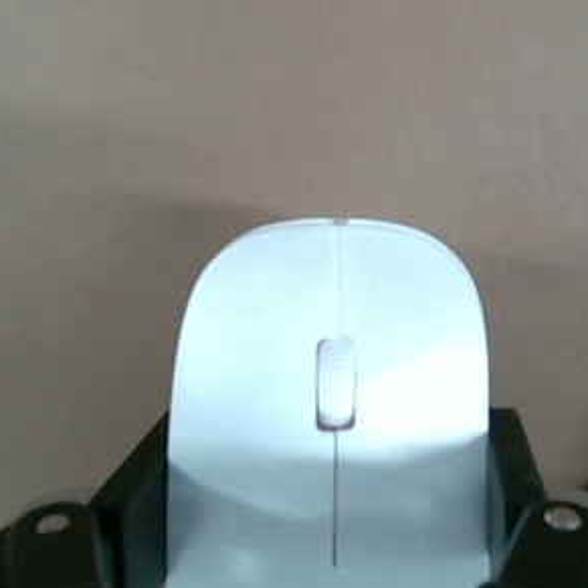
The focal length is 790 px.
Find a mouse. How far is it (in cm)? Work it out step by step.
Pixel: (330, 425)
Endpoints: (168, 440), (485, 440)
Apparent size = 485 − 168 = 317 px
Real size ≈ 5.5 cm
Depth = focal length × real size / apparent size = 790 × 5.5 / 317 = 13.7 cm
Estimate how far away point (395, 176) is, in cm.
21.7
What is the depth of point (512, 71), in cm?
21.9
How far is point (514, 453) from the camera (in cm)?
14.2
